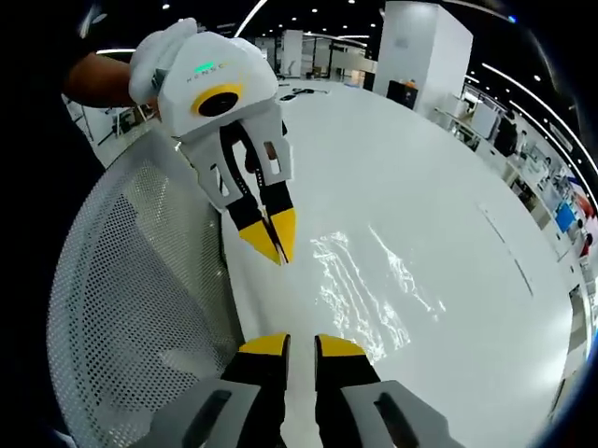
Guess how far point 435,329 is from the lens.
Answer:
188 mm
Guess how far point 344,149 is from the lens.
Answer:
430 mm
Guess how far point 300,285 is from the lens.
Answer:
222 mm
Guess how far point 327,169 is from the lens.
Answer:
368 mm
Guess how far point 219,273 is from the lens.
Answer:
235 mm
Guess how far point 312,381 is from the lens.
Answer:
158 mm
